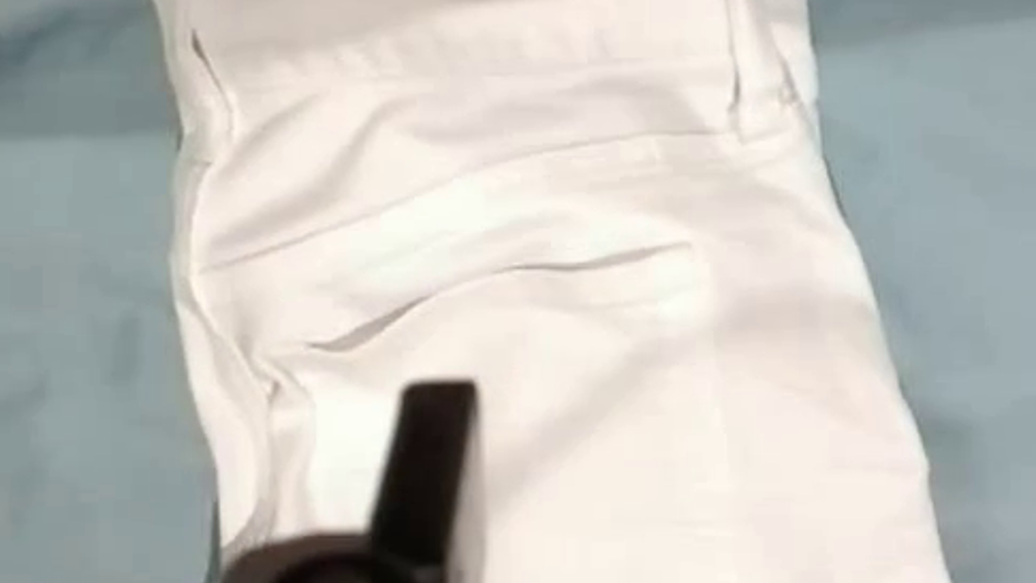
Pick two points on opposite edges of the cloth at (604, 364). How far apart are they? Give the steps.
Physical size: about 21.0 cm
Edges: (197, 411), (878, 333)
Size in pixels = sqrt((878 - 197)^2 + (411 - 333)^2) = 685 px
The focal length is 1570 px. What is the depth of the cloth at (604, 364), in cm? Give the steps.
Distance from the camera = focal length * physical size / size in pixels = 1570 * 21.0 / 685 = 48.1 cm
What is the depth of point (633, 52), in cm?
41.8
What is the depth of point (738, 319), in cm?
45.5
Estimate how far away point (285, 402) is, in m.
0.47
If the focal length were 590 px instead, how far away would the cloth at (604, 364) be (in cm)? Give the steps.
Distance from the camera = focal length * physical size / size in pixels = 590 * 21.0 / 685 = 18.1 cm
